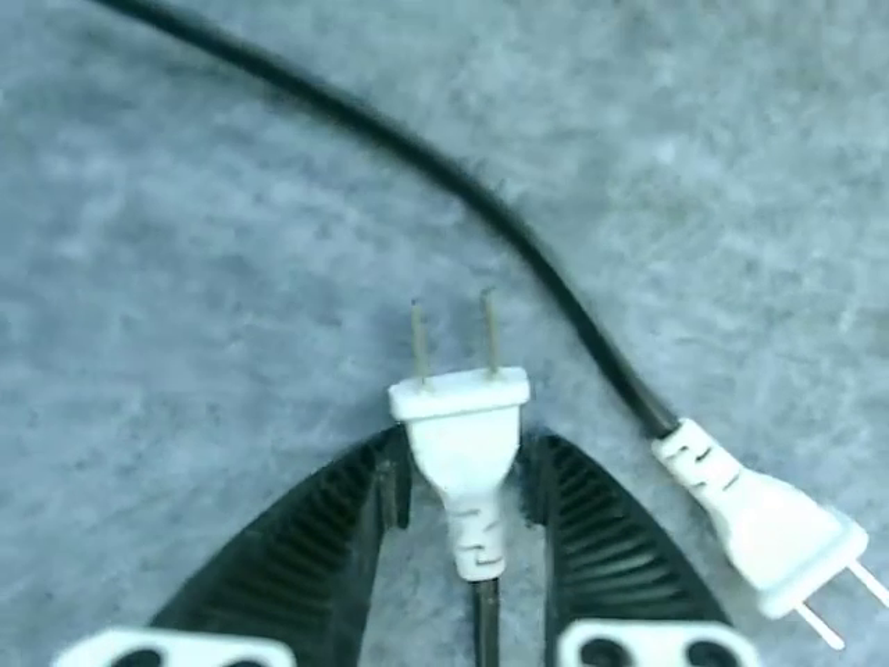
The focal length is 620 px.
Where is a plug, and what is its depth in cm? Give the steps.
Pixel: (459, 438)
Edges: (414, 459), (519, 416)
Size in the image = √((519 - 414)² + (459 - 416)²) = 113 px
Real size ≈ 1.8 cm
Depth = focal length · real size / size in the image = 620 · 1.8 / 113 = 9.9 cm
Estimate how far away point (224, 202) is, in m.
0.100
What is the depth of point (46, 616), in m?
0.117
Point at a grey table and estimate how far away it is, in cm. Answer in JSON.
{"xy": [167, 278], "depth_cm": 10.2}
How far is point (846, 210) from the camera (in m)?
0.102
